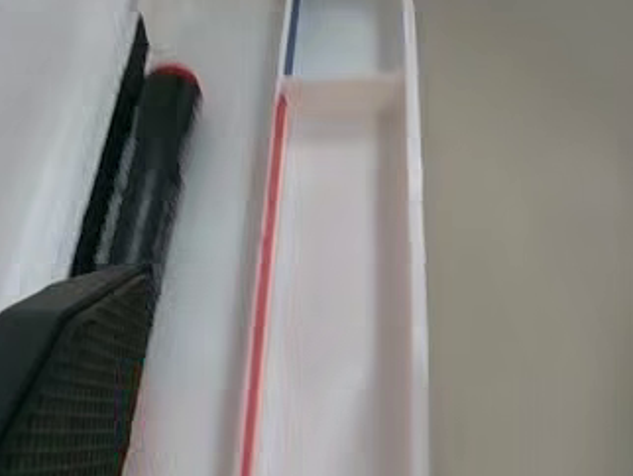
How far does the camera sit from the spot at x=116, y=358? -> approx. 88 millimetres
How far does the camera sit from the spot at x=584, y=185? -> approx. 181 millimetres
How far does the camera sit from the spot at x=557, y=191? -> approx. 181 millimetres
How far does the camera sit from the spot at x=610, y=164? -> approx. 183 millimetres
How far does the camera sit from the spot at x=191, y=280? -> approx. 177 millimetres
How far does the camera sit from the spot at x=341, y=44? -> approx. 215 millimetres
